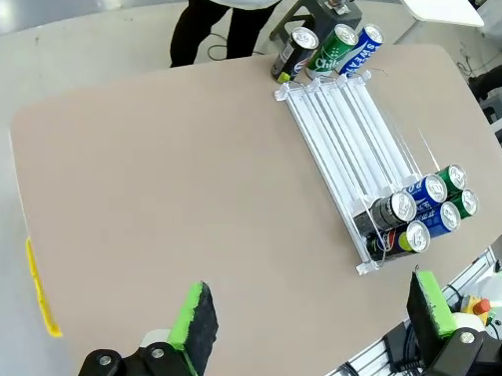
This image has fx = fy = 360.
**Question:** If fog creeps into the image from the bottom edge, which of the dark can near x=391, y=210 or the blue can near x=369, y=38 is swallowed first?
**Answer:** The dark can

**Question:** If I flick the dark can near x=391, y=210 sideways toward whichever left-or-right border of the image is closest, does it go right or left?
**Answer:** Right

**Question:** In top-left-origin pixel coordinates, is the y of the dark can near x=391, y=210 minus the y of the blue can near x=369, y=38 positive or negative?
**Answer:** Positive

